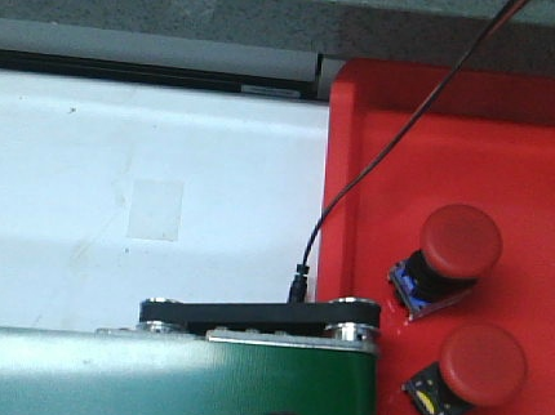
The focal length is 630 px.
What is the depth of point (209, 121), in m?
0.41
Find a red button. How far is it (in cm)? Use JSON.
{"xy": [482, 365], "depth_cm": 27.7}
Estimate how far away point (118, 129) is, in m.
0.40
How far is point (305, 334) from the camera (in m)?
0.30
